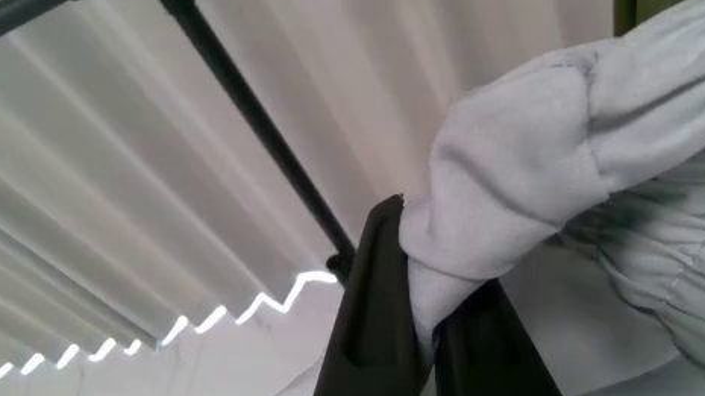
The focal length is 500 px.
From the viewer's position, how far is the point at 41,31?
1060 mm

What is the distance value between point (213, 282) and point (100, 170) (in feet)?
1.721

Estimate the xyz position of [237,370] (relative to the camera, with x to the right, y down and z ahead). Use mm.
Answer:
(-369, 561, 1574)

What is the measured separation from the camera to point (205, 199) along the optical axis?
141.9 cm

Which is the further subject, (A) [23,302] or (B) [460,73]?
(A) [23,302]

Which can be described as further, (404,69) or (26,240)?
(26,240)

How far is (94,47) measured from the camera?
1103 millimetres

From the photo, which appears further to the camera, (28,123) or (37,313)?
(37,313)

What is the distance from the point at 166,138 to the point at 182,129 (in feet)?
0.179

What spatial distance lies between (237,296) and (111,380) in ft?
1.923

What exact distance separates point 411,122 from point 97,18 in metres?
0.718

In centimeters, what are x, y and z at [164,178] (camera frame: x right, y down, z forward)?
(-50.8, -5.1, 136.3)

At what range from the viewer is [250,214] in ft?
4.828

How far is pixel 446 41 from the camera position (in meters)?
1.062

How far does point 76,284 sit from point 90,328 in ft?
0.994

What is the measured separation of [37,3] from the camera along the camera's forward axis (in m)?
0.403

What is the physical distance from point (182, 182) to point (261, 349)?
0.605 metres

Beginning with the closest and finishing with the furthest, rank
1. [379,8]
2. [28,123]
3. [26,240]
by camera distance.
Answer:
[379,8], [28,123], [26,240]

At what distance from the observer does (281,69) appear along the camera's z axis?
1123mm

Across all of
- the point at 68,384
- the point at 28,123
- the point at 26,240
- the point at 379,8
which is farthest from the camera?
the point at 68,384

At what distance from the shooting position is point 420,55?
1092 millimetres

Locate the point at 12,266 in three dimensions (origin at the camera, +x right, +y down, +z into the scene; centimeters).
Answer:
(-106.6, 21.7, 156.7)

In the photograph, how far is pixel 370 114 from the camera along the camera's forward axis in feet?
3.968
